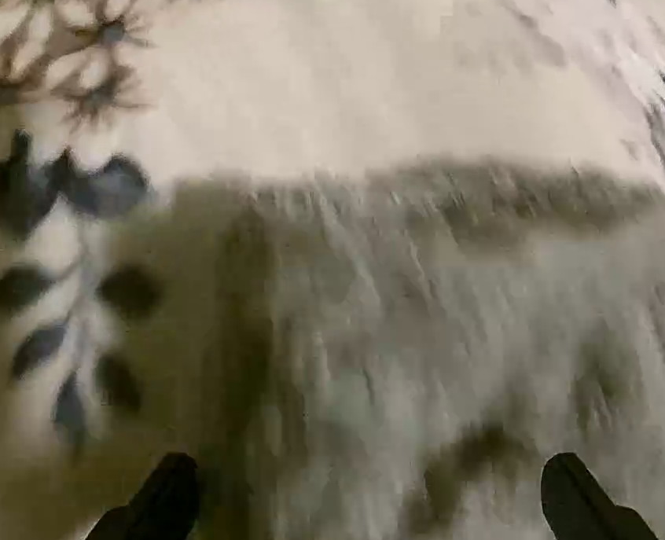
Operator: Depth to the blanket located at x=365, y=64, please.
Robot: 131 mm
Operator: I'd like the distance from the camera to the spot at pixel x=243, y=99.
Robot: 112 mm
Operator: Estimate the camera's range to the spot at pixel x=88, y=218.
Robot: 93 mm
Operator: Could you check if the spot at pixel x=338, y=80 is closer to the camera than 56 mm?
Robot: nope
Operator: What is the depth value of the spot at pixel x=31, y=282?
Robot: 86 mm
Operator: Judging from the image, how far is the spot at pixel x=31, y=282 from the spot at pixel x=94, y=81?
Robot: 47 mm
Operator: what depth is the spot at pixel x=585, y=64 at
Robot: 192 mm
